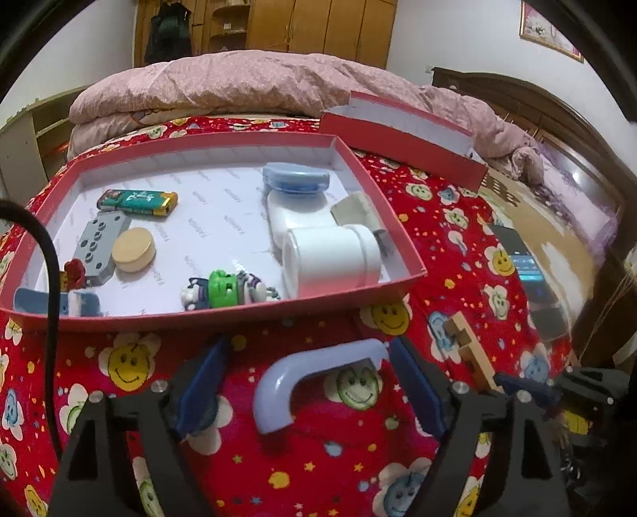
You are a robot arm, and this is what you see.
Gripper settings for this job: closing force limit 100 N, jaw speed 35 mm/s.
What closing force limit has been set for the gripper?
The closing force limit is 100 N.
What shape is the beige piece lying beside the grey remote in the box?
It is round, like a disc.
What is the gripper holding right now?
Nothing, its jaws look empty.
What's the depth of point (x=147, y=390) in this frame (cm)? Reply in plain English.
Depth: 6.5 centimetres.
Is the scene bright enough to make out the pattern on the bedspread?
Yes, the scene is well lit and the pattern shows clearly.
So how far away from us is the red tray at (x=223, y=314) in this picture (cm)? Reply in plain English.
That's 9.7 centimetres.
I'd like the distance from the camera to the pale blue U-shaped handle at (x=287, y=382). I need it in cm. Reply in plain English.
The camera is 8.7 centimetres from the pale blue U-shaped handle at (x=287, y=382).
